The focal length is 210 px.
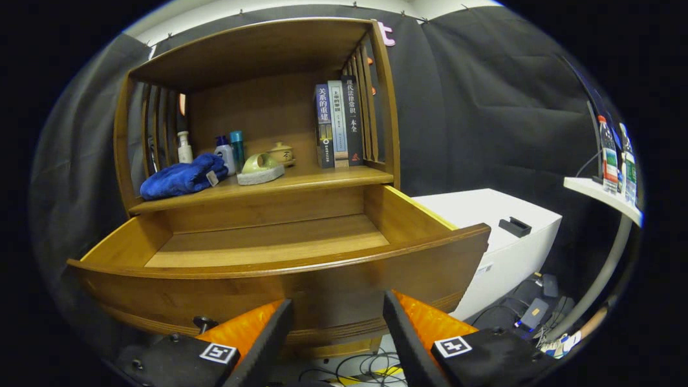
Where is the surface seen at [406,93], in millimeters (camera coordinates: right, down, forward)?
(347, -644, 1017)

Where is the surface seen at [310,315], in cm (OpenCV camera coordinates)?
(-2.5, 10.5, 13.3)

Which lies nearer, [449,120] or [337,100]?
[337,100]

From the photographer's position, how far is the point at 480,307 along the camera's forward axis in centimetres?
40.3

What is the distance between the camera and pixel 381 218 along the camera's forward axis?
0.39 m

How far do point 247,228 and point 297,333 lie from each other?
14.63 inches

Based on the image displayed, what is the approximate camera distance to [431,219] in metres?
0.22

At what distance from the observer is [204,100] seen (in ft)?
1.85

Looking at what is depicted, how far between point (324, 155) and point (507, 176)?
1010 mm

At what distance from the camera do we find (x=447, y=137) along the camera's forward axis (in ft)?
3.69

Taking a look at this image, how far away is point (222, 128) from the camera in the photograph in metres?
0.61

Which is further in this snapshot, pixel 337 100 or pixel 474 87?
pixel 474 87

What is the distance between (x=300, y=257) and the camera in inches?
13.21

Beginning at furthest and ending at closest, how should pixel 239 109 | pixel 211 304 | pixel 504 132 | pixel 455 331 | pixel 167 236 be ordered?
pixel 504 132
pixel 239 109
pixel 167 236
pixel 211 304
pixel 455 331

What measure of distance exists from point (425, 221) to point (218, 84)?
2.585ft

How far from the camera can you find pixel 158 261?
11.36 inches

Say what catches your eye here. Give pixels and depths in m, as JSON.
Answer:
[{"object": "worktop", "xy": [328, 180], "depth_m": 0.361}, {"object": "lidded pot", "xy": [280, 153], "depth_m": 0.591}, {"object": "blue cloth", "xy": [183, 176], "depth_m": 0.340}]

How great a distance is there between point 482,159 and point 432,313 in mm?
1247
